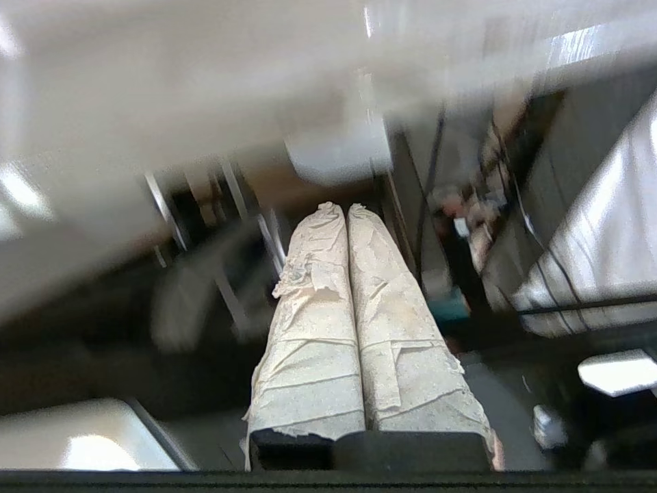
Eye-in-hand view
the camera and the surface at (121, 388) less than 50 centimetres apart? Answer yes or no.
Yes.
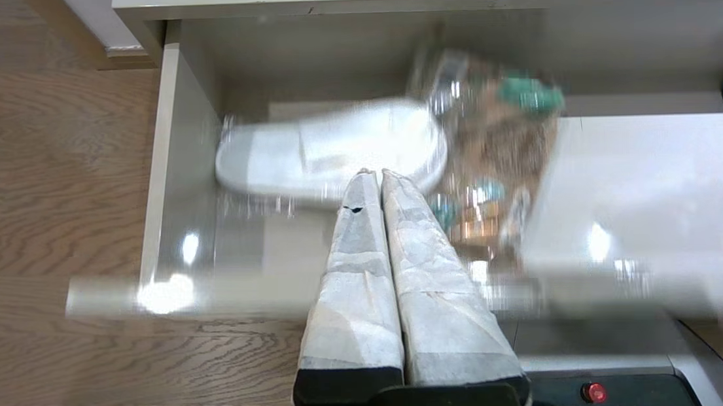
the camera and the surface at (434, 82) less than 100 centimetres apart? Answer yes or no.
Yes.
